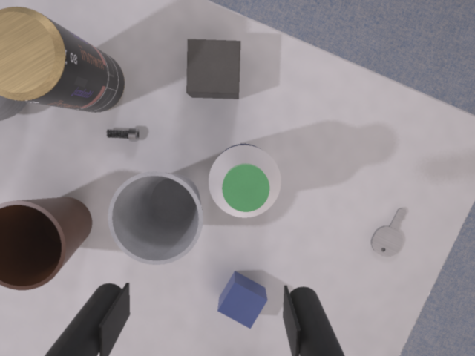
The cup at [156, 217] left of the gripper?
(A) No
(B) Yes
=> (B) Yes
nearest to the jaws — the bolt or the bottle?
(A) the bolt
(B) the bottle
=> (B) the bottle
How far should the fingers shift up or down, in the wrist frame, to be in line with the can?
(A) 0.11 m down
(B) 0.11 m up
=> (B) 0.11 m up
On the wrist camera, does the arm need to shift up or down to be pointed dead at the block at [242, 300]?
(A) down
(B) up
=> (A) down
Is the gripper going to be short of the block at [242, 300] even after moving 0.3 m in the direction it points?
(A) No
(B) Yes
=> (A) No
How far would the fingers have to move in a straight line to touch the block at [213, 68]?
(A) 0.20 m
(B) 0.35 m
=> (A) 0.20 m
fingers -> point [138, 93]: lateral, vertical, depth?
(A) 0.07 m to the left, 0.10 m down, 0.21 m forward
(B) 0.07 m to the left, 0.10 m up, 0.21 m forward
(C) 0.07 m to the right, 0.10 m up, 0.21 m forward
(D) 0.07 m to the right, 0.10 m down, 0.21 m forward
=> (B) 0.07 m to the left, 0.10 m up, 0.21 m forward
